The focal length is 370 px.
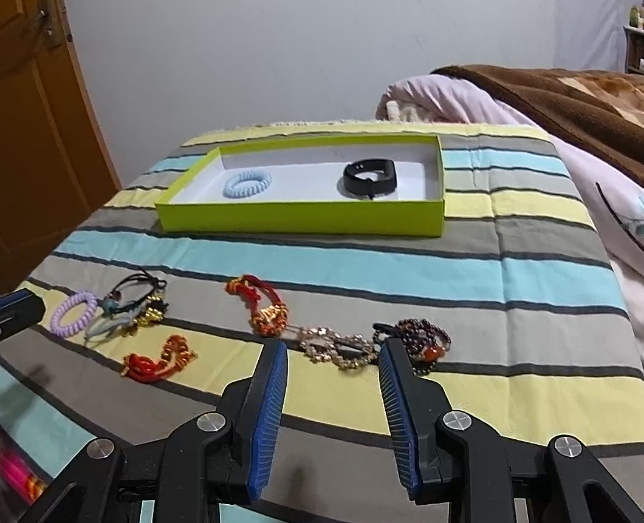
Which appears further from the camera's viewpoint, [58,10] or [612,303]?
[58,10]

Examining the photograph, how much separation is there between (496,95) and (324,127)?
36.4 cm

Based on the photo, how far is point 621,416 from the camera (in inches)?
5.68

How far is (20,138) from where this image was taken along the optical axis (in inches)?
35.06

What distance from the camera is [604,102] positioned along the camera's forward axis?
55.4 centimetres

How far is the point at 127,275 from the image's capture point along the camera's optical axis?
1.058 feet

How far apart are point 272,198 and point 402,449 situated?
0.334 meters

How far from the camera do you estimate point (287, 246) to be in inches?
12.55

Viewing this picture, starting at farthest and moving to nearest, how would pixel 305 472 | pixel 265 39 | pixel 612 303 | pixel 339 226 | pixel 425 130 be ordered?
1. pixel 265 39
2. pixel 425 130
3. pixel 339 226
4. pixel 612 303
5. pixel 305 472

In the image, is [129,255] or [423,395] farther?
[129,255]

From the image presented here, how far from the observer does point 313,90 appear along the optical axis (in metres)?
1.353

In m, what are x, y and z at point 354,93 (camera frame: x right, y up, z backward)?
(0.128, 0.678, -1.391)

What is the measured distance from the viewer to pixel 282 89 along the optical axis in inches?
52.28

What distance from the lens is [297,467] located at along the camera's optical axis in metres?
0.168

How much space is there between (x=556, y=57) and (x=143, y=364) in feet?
6.890

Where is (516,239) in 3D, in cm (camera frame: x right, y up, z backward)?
(15.7, 1.7, -27.3)

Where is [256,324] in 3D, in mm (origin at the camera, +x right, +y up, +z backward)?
(-45, -43, -251)

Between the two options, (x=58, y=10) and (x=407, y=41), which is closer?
(x=58, y=10)

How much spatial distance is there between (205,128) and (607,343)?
1452 millimetres

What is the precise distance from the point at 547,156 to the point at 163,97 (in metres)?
1.327

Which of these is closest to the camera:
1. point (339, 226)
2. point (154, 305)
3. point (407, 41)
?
point (154, 305)

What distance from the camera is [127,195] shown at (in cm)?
47.3

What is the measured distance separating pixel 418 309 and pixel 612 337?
137 millimetres
